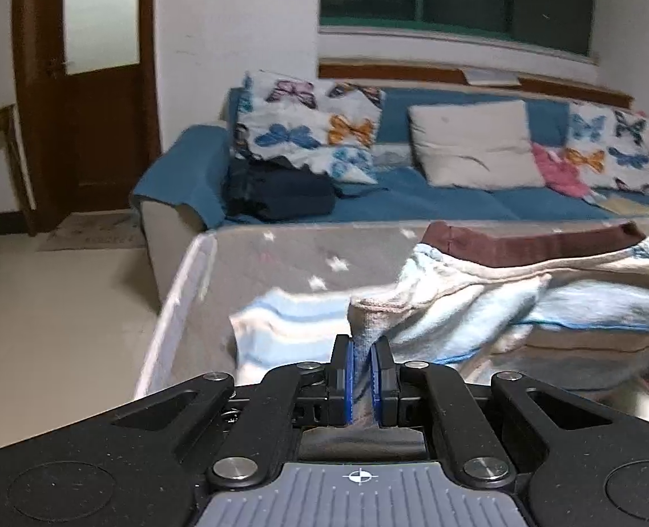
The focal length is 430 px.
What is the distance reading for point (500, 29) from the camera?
2368 mm

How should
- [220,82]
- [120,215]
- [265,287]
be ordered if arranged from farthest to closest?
1. [120,215]
2. [220,82]
3. [265,287]

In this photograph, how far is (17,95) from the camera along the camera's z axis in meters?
1.718

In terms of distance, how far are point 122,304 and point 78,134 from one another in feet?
3.806

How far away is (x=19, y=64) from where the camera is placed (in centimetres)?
163.3

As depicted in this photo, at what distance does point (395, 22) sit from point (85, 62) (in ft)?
6.128

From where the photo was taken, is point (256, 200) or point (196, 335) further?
point (256, 200)

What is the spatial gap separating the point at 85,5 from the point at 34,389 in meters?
1.940

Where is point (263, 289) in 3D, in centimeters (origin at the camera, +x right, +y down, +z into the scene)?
(-7.2, 3.1, 50.6)

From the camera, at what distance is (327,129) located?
67.00 inches

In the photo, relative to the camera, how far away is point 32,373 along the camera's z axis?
48.45 inches

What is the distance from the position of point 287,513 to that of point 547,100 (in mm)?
2307

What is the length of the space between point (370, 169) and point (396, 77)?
619 millimetres

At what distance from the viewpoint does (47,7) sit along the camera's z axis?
1.666m

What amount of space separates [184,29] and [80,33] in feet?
2.442

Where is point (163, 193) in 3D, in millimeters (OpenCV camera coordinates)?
(-489, -205, 1218)

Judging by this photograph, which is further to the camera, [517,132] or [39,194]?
[39,194]

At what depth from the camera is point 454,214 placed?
57.59 inches

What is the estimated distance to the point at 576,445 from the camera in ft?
0.195

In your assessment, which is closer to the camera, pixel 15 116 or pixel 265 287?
pixel 265 287

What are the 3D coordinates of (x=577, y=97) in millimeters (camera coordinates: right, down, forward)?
(1478, -974, 2065)

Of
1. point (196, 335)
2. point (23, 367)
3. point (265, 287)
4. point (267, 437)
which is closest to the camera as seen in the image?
point (267, 437)

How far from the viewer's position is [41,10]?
163.8 cm
